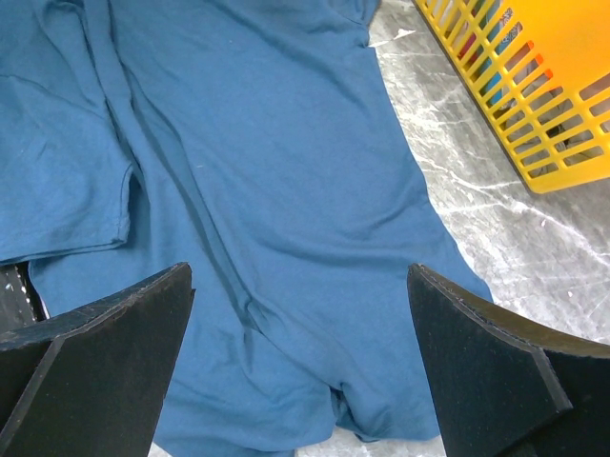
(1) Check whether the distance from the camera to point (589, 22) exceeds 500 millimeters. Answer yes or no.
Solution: No
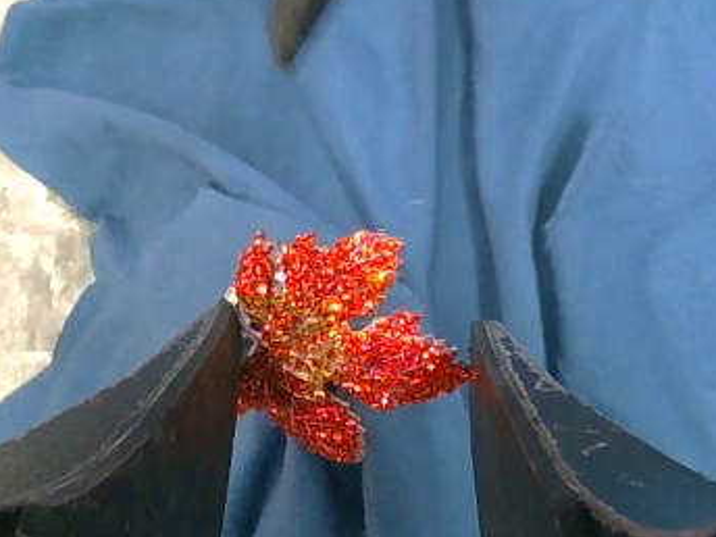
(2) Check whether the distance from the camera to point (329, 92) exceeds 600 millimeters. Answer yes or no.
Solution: No
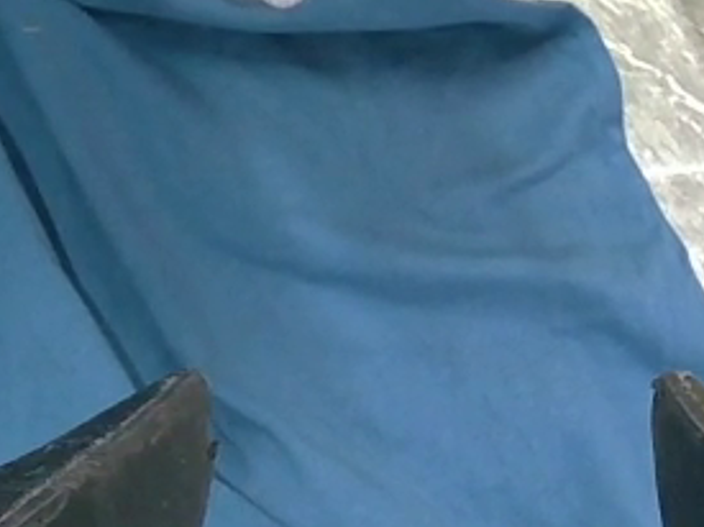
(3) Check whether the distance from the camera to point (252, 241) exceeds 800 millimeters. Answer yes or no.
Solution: No
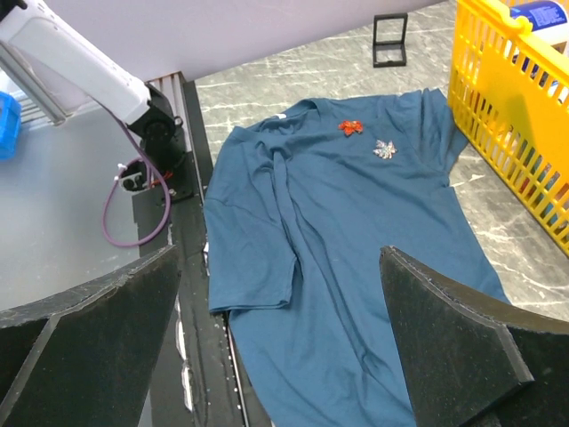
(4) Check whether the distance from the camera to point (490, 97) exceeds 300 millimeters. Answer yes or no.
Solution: Yes
